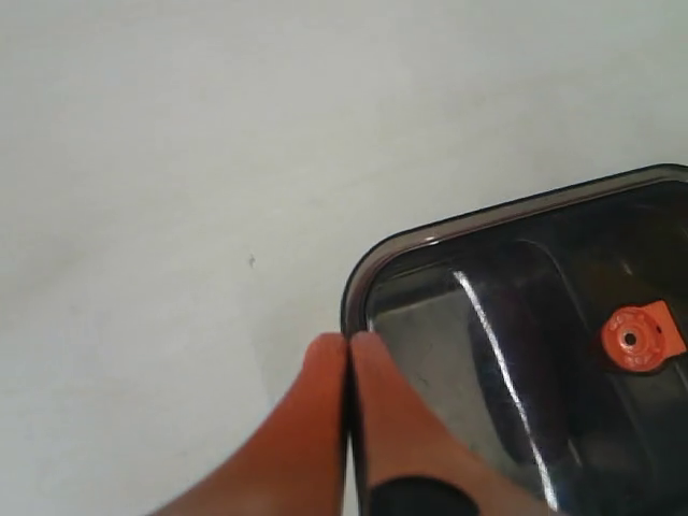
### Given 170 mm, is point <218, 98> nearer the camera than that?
no

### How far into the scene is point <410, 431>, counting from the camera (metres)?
Measured from the camera, point <410, 431> is 0.078 m away.

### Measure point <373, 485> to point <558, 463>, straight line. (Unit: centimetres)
The distance from point <373, 485> to point <558, 463> is 26.8 cm.

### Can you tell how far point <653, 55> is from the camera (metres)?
Point <653, 55> is at a depth of 0.426 m.

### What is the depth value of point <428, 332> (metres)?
Point <428, 332> sits 0.310 m from the camera.

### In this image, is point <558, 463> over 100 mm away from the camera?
yes

